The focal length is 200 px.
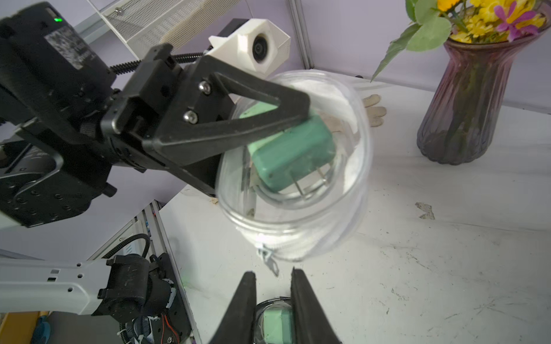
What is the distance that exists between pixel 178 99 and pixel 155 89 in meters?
0.01

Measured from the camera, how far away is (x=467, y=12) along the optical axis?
23.8 cm

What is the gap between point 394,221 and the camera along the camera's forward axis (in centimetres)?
35.6

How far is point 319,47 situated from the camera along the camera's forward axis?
69.0cm

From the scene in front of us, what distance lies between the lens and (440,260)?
0.30 meters

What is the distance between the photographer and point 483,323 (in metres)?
0.26

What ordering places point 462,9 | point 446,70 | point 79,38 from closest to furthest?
point 79,38 → point 462,9 → point 446,70

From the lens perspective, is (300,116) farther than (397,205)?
No

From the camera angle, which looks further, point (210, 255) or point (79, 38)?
point (210, 255)

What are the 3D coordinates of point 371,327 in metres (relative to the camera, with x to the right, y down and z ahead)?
(0.138, 0.209, 0.290)

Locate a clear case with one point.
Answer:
(343,194)

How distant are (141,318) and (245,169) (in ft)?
1.66

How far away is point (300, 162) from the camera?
9.9 cm

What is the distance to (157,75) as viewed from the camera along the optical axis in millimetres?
110

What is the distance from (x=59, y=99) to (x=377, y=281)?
41.4cm

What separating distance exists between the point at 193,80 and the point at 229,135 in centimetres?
4.5

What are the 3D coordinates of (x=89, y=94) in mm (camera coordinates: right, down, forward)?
(-135, -53, 139)

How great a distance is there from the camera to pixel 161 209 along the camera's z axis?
63.6 cm
